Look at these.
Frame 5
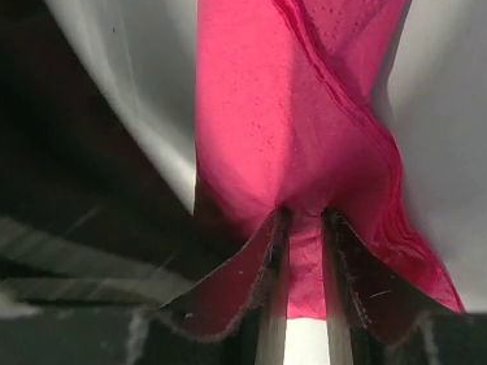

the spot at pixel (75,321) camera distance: 3.6 cm
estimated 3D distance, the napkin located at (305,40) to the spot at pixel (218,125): 4.4 cm
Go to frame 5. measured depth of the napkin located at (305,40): 10.3 cm
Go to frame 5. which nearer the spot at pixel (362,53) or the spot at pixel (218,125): The spot at pixel (362,53)
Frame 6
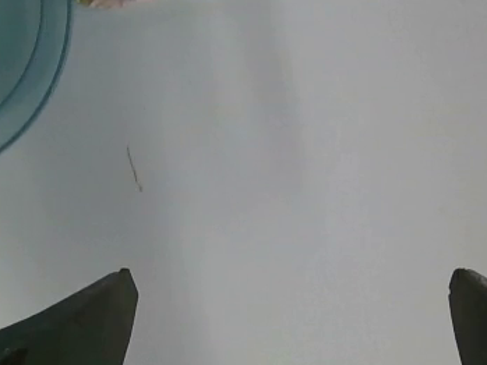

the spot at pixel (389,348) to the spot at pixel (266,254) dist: 10.9 cm
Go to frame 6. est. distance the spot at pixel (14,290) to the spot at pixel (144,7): 17.7 cm
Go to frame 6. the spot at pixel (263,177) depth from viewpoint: 32.8 cm
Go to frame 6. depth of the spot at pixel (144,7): 30.9 cm
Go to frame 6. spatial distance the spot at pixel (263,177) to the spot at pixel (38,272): 14.2 cm
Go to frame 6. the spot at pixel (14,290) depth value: 32.5 cm
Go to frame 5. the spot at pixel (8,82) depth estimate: 11.9 cm
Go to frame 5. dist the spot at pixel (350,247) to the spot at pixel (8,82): 8.4 cm
